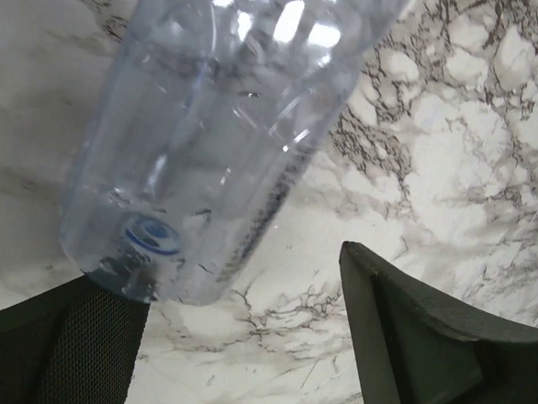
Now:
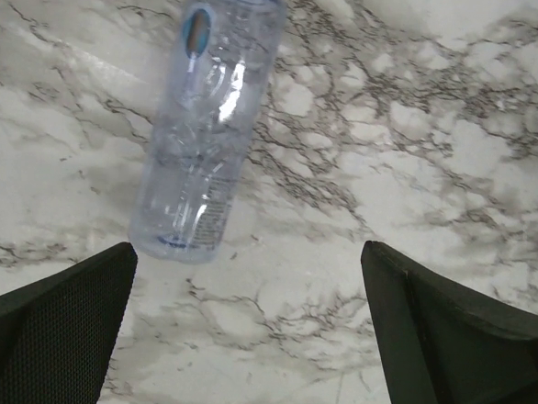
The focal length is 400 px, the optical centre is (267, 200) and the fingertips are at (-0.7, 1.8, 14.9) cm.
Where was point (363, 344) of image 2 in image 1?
[347, 331]
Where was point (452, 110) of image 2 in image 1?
out of view
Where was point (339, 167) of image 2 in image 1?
[411, 115]
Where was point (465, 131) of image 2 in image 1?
out of view
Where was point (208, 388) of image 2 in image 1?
[154, 400]
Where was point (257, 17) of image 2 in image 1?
out of view
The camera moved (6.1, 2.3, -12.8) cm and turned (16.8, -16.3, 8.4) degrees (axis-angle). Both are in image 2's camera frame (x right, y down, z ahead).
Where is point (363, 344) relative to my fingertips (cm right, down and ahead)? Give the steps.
In image 1: (347, 331)
Lens distortion: small
Without the rotation = (347, 331) rotated by (-16.8, 16.3, -8.4) degrees = (538, 480)
Parallax in x = 538 - 363 = 175 px
Pixels from centre = 538 - 267 = 271 px
Depth = (focal length × move right - pixels from centre × move ahead) / parallax = (400 × 6.1 - 271 × (-12.8)) / 175 = (2440 - (-3468.8)) / 175 = 5908.8 / 175 = 33.8 cm
Right of the camera ≈ 8.2 cm
Down from the camera ≈ 12.3 cm
Offset = (right, down, depth) - fingertips = (8.2, 12.3, 33.8) - (-0.7, 1.8, 14.9) = (8.9, 10.5, 18.9) cm
Is that point where the fingertips would close? no
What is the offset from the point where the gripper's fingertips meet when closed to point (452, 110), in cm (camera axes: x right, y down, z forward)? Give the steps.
In image 1: out of view, so can't triangulate
Depth ≈ 30.5 cm
Right of the camera = (x - centre x) × depth / focal length = (452 - 267) × 30.5 / 400 = 14.1 cm
Down from the camera = (y - centre y) × depth / focal length = (110 - 200) × 30.5 / 400 = -6.9 cm
Offset = (right, down, depth) - fingertips = (14.1, -6.9, 30.5) - (-0.7, 1.8, 14.9) = (14.8, -8.7, 15.6) cm
Is that point where the fingertips would close? no
